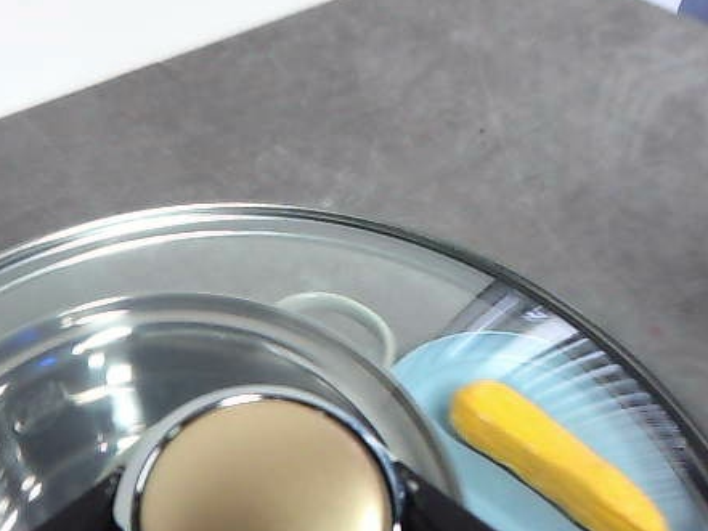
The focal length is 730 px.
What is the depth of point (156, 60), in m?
0.762
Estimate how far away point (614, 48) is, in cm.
78.1
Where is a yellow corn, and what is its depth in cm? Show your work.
Location: (493, 416)
Opposite edges: (542, 493), (580, 441)
Span in pixels = √((580 − 542)² + (493 − 441)²) = 64 px
Real span ≈ 3.7 cm
Distance = focal length × real span / span in pixels = 730 × 3.7 / 64 = 42.2 cm
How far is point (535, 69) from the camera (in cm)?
75.2
